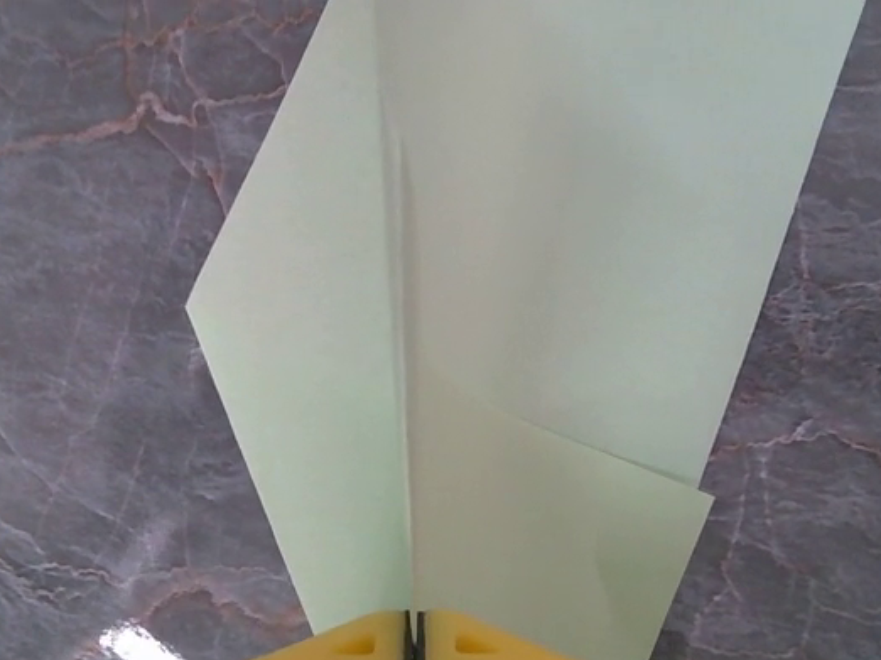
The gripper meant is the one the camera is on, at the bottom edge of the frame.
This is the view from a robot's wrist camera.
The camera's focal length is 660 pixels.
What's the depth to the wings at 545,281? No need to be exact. about 11 cm
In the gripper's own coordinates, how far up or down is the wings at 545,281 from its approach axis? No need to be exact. up 4 cm
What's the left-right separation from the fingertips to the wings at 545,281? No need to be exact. right 2 cm
